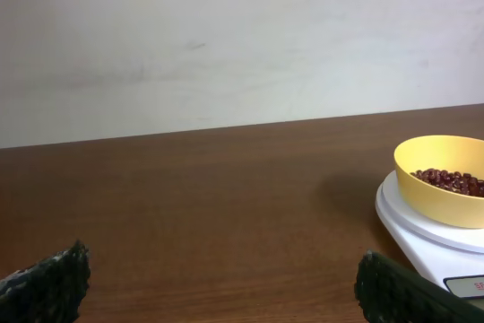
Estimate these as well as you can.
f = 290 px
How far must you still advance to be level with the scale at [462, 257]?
12.8 cm.

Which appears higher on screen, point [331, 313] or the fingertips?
The fingertips.

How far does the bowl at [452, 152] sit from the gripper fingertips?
35.4 cm.

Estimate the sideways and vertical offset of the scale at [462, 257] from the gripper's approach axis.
Right: 21.4 cm, down: 12.2 cm.

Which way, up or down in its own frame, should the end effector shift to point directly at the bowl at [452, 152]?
Down.

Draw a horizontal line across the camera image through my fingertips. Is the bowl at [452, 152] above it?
Yes.

